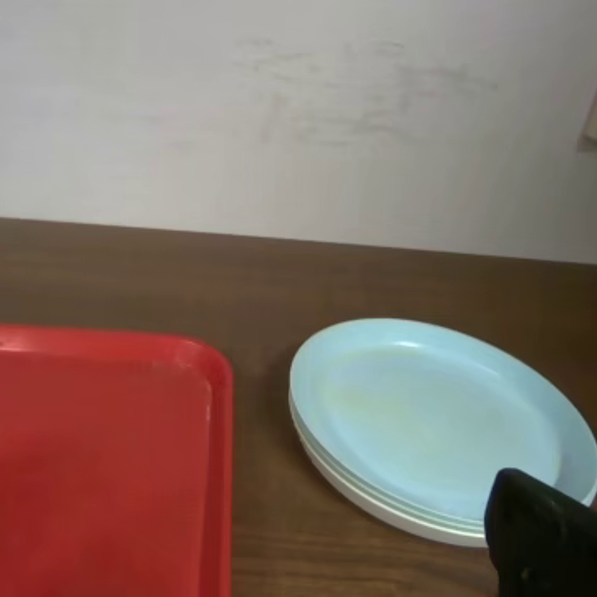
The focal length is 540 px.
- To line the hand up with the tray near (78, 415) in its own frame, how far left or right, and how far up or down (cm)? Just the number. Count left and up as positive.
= 9.7, -14.3
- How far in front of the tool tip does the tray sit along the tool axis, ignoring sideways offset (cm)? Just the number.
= 21.1
